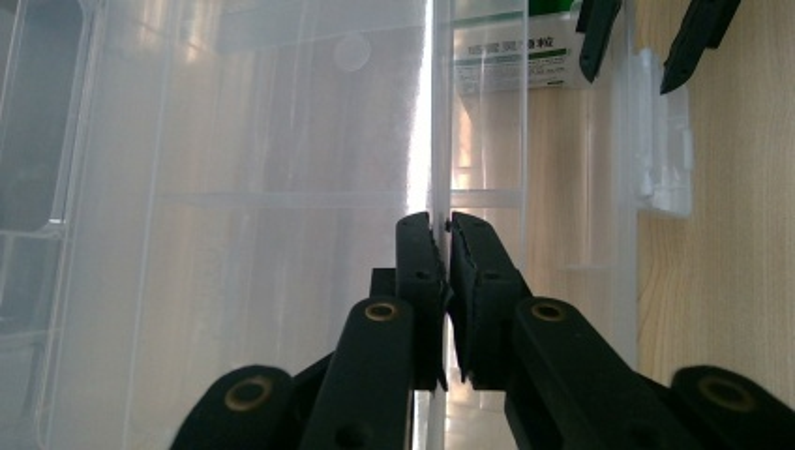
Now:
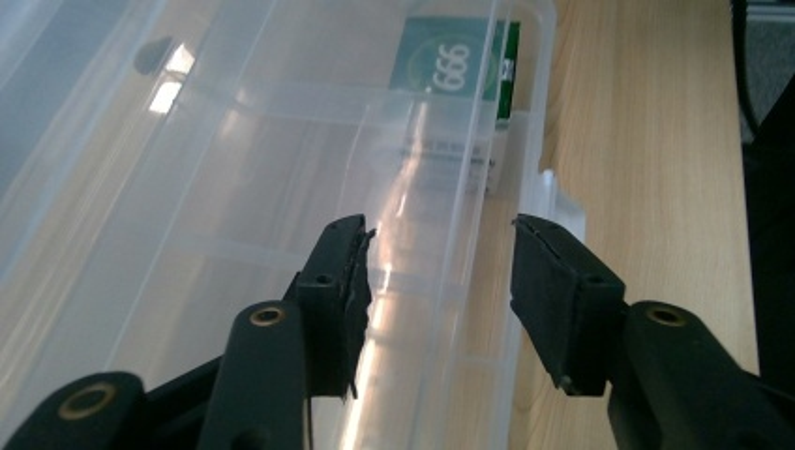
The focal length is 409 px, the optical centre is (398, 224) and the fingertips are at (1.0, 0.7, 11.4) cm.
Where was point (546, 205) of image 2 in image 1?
[649, 88]
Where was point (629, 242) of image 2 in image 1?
[738, 107]
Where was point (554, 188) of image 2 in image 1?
[654, 68]
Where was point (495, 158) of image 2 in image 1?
[568, 44]
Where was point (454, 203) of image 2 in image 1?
[521, 106]
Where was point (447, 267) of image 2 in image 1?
[526, 176]
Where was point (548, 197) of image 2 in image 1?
[650, 79]
